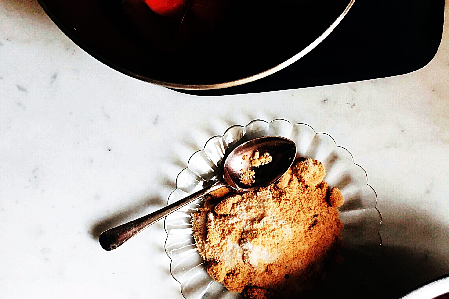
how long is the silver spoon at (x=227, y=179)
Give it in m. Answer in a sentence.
The real-world length of the silver spoon at (x=227, y=179) comes to approximately 0.147 metres.

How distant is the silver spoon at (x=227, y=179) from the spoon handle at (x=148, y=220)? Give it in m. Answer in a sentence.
The estimated distance from the silver spoon at (x=227, y=179) to the spoon handle at (x=148, y=220) is 0.059 metres.

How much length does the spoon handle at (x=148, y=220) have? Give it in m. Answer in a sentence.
A ruler laid along the spoon handle at (x=148, y=220) would read about 0.091 metres.

